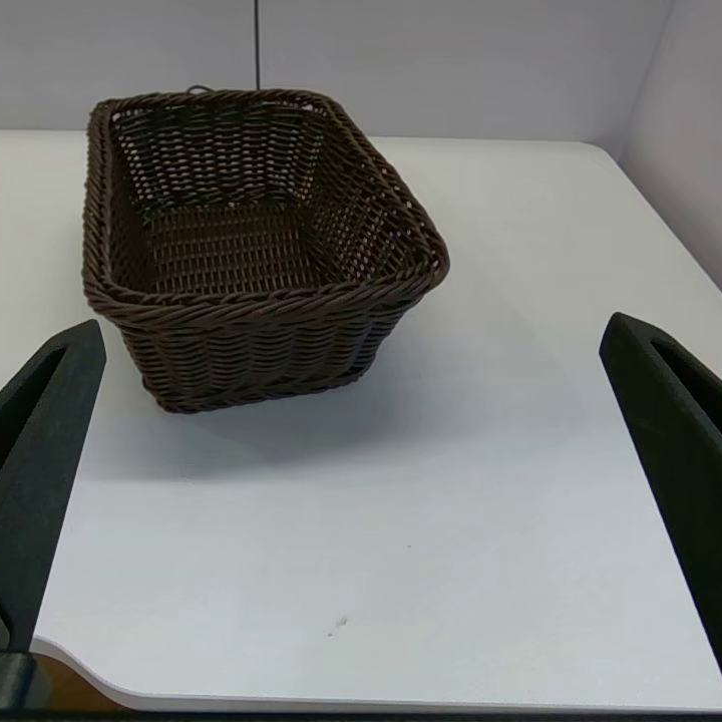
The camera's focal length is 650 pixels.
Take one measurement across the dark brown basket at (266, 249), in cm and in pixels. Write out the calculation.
Actual size ≈ 19.7 cm
Edges: (83, 257), (442, 240)
Size in the image = √((442 - 83)² + (257 - 240)²) = 359 px
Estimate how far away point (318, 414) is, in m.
0.391
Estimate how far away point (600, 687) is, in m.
0.263
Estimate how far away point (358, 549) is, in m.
0.316
